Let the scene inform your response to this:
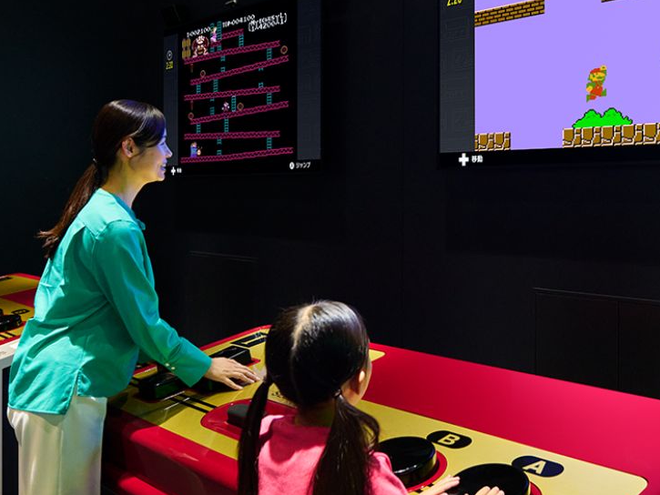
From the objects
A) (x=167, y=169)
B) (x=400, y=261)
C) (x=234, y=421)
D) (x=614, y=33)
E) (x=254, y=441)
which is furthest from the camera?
(x=167, y=169)

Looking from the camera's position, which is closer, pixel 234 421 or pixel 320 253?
pixel 234 421

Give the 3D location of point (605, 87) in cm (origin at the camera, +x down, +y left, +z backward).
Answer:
(-58, -100, -244)

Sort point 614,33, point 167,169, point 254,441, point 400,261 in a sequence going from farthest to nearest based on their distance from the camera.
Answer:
point 167,169 > point 400,261 > point 614,33 > point 254,441

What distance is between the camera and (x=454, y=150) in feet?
9.72

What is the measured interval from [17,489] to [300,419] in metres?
1.61

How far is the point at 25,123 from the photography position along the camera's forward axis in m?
4.80

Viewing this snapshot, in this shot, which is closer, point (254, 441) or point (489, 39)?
point (254, 441)

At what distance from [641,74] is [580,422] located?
153 cm

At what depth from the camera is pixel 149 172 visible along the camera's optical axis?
185cm

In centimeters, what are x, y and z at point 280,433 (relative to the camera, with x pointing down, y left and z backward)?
(27, 7, -102)

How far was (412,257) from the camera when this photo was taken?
3292mm

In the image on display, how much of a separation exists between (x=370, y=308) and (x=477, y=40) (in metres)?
1.41

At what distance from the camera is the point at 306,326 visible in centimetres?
97

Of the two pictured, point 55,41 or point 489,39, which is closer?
point 489,39

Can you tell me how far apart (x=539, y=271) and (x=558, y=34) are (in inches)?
36.6

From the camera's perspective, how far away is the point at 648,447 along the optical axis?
117 centimetres

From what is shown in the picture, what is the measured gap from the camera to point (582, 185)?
103 inches

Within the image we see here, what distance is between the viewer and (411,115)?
10.6 feet

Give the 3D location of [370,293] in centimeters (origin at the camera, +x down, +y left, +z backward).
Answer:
(23, -21, -351)

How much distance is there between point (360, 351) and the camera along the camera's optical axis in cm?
99

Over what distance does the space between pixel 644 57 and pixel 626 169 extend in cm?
40

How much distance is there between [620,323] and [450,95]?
46.8 inches
